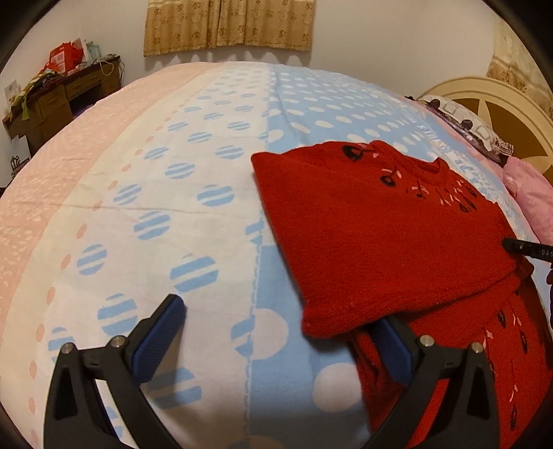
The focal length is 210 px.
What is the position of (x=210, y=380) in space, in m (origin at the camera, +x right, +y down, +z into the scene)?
(-0.029, 0.071, 0.083)

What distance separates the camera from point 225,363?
3.55 inches

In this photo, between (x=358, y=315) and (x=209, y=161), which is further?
(x=209, y=161)

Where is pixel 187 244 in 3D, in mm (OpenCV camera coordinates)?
(-56, 6, 135)

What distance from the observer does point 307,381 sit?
0.087 meters

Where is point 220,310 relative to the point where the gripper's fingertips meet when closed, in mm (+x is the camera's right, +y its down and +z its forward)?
(-27, 6, -22)

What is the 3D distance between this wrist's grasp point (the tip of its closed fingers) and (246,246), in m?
0.033

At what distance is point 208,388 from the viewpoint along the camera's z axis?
3.16 inches

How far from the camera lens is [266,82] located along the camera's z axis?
42.9cm

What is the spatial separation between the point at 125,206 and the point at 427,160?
42.5cm

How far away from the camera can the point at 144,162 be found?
0.191 metres

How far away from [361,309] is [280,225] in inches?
2.86

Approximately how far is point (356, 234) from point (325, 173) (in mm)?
67

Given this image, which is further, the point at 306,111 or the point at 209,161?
the point at 306,111

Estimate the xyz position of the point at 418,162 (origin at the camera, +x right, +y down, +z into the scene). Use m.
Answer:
(0.219, -0.108, 0.241)

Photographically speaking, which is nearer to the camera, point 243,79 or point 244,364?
point 244,364

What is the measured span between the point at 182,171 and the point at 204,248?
0.313ft

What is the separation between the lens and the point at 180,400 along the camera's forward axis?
73 mm

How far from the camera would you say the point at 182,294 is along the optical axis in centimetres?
11.2

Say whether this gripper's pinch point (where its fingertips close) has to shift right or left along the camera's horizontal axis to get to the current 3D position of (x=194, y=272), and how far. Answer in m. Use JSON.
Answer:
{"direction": "left", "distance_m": 0.046}

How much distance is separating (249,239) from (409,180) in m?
0.213

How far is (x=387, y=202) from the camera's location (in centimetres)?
16.0

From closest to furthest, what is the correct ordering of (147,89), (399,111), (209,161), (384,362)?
1. (384,362)
2. (209,161)
3. (147,89)
4. (399,111)

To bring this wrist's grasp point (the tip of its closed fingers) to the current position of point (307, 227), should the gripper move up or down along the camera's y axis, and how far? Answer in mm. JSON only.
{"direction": "up", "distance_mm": 40}

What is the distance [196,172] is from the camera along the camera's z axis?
185 millimetres

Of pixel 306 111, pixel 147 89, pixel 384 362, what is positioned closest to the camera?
pixel 384 362

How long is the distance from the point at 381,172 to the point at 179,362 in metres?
0.256
